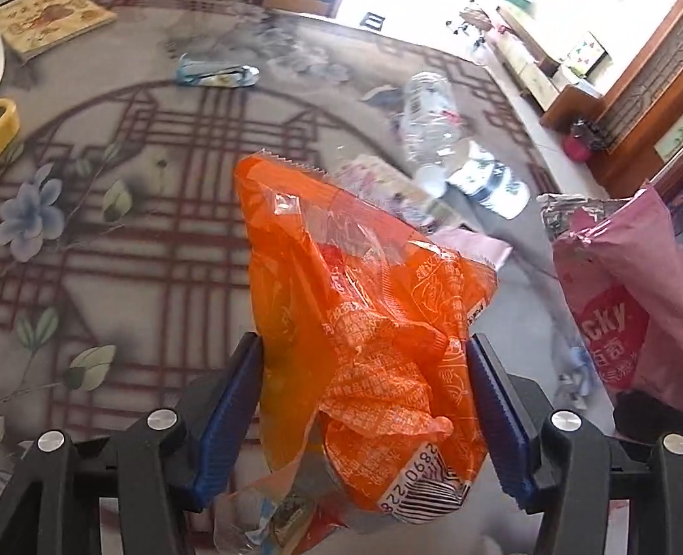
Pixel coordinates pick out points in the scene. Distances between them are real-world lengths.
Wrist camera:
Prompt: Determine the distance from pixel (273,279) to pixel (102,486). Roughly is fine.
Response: 69 millimetres

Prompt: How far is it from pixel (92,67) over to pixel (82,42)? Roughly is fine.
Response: 73 millimetres

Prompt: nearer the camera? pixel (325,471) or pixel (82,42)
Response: Pixel (325,471)

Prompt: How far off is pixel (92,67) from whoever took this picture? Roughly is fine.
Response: 351 millimetres

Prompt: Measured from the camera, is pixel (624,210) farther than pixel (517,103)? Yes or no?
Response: No

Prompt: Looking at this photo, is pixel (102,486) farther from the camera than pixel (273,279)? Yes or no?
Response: No

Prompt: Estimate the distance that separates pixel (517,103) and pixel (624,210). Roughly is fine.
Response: 2846 millimetres

